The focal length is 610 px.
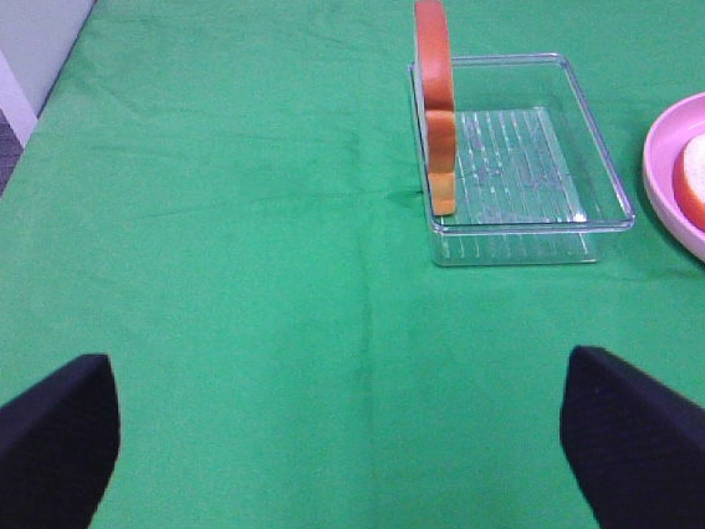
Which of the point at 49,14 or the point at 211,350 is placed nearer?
the point at 211,350

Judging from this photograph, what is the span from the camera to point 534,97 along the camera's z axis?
54.3 centimetres

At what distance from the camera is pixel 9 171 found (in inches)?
55.61

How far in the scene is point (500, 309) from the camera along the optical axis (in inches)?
16.70

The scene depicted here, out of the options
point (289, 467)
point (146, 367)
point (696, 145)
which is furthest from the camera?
point (696, 145)

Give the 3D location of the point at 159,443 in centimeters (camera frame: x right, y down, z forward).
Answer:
(-11.5, 10.7, 37.3)

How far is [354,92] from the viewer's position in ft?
1.88

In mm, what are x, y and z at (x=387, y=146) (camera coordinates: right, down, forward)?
(30, -102, 525)

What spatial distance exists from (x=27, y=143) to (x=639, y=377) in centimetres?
56.0

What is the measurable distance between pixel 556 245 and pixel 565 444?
32.9cm

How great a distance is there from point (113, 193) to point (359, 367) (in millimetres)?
254

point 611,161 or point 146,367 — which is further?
point 611,161

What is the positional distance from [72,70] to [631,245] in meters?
0.53

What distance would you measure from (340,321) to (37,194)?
10.91 inches

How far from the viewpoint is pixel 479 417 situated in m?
0.38

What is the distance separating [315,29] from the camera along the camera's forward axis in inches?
25.10

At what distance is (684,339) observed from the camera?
408mm

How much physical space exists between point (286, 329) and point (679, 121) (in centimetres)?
35.9

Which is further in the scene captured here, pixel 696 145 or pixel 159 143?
pixel 159 143

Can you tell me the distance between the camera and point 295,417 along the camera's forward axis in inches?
14.99

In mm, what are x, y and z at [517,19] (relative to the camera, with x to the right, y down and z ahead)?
(174, -257, 640)

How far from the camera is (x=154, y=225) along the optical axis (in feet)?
1.56

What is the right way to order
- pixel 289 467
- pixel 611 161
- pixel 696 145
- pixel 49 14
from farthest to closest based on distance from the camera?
1. pixel 49 14
2. pixel 696 145
3. pixel 611 161
4. pixel 289 467
